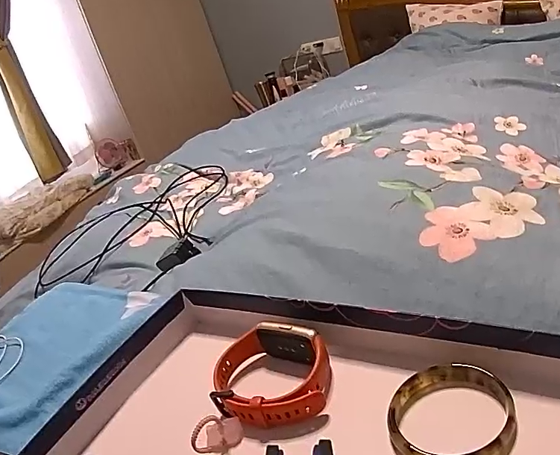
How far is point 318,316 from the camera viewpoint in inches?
10.35

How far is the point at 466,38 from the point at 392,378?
5.727 feet

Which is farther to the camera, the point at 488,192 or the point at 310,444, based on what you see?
the point at 488,192

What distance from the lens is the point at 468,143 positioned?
66.9 centimetres

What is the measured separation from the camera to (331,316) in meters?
0.257

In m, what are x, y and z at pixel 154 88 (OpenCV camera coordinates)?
(-0.714, -0.841, 2.535)

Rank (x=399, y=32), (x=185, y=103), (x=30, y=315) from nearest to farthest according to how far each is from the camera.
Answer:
(x=30, y=315)
(x=399, y=32)
(x=185, y=103)

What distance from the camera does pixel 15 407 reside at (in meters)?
0.305

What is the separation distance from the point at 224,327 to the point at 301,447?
123mm

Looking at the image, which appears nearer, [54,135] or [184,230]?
[184,230]

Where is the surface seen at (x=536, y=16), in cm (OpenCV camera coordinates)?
(102.0, -95.6, 156.0)

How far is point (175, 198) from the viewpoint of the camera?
99.8 centimetres

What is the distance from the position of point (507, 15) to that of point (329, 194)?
1.657 meters

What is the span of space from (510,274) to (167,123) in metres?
2.498

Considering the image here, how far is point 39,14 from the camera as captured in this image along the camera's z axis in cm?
225.2

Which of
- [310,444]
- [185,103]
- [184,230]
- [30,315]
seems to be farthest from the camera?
[185,103]

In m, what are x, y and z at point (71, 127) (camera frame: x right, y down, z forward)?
(-1.229, -0.663, 2.524)

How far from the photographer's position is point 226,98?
2.965 metres

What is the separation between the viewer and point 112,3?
2.265 metres

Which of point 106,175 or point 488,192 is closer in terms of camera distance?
point 488,192

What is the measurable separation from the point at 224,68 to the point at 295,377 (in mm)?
2945

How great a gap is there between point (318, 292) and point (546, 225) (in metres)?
0.253

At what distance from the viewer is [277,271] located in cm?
50.0
